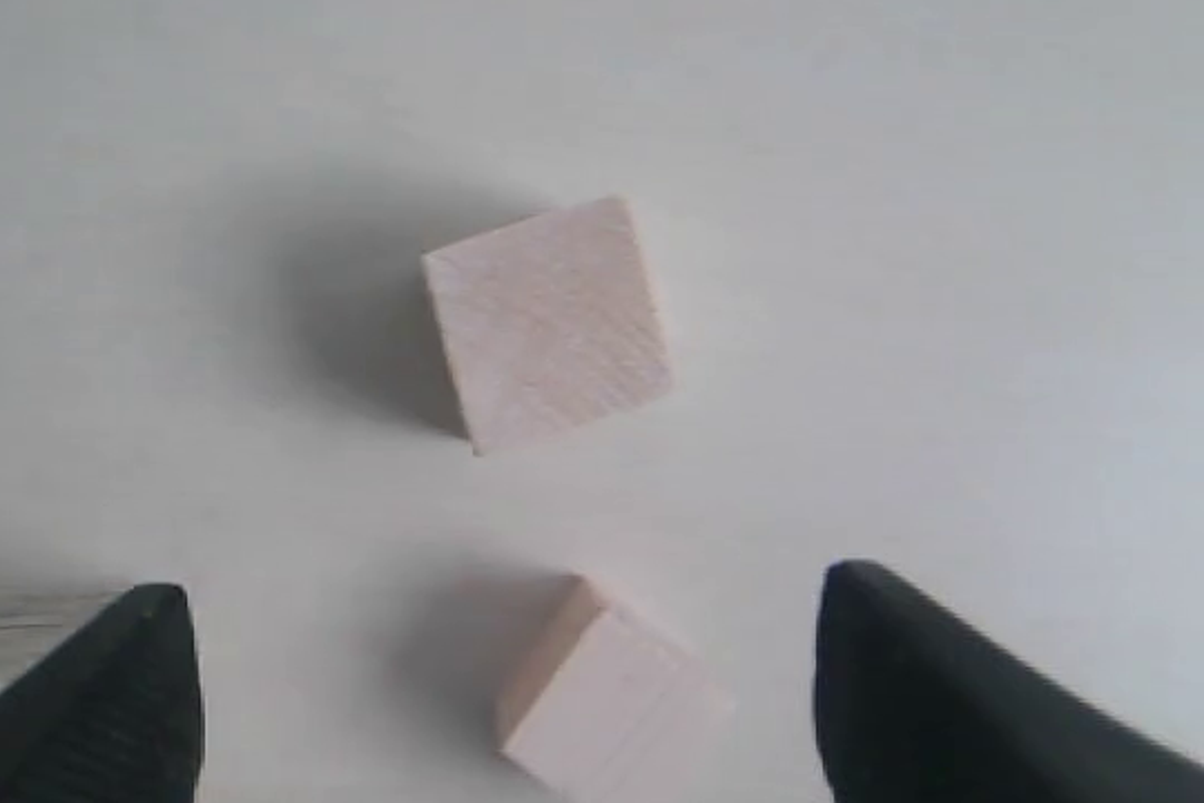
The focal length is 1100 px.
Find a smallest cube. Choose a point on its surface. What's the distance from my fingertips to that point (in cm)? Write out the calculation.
Where the fingertips would meet: at (501, 657), depth: about 12.0 cm
Smallest cube: at (607, 714), depth: about 25.4 cm
Forward = object depth - fingertip depth = 25.4 - 12.0 = 13.4 cm
Right of the fingertips: about 2.6 cm
Down from the fingertips: about 5.1 cm
Distance = sqrt(forward^2 + right^2 + down^2) = sqrt(13.4^2 + 2.6^2 + 5.1^2) = 14.6 cm
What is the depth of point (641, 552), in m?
0.295
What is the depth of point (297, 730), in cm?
29.0
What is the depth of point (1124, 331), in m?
0.304
